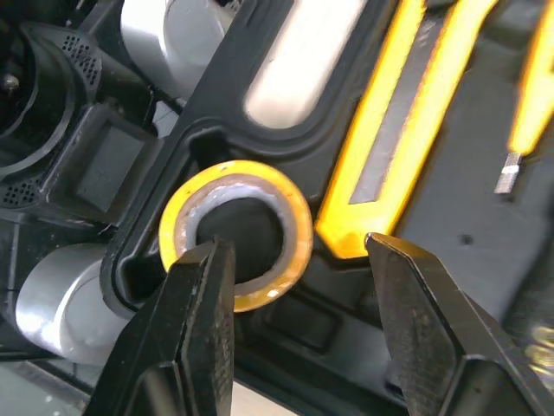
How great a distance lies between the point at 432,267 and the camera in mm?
76

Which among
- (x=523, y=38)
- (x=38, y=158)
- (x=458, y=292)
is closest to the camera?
(x=458, y=292)

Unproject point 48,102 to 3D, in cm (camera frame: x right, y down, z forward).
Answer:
(-11.9, -5.6, 17.9)

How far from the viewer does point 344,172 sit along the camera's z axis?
0.378 ft

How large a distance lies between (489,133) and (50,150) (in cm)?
20.7

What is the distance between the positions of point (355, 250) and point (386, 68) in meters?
0.066

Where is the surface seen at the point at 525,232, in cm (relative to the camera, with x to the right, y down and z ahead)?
(7.9, 0.7, 10.6)

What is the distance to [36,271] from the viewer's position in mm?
246

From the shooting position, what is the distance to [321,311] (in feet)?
0.366

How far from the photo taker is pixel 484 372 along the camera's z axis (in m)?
0.057

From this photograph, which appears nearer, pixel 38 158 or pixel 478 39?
pixel 478 39

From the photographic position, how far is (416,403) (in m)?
0.073

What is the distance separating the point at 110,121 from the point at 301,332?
0.287 feet

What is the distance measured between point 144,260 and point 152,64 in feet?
0.656

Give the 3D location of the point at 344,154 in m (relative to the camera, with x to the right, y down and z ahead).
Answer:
(0.024, -0.019, 0.117)

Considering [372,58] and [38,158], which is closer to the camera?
[372,58]

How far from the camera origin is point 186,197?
0.106 m

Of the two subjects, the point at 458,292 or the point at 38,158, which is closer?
the point at 458,292

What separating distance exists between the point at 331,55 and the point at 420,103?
1.62 inches

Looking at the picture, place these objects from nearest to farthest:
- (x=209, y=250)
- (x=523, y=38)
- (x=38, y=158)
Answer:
1. (x=209, y=250)
2. (x=523, y=38)
3. (x=38, y=158)

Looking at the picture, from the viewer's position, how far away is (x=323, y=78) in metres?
0.132

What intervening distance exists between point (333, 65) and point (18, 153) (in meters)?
0.166

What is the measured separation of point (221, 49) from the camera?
0.118 m
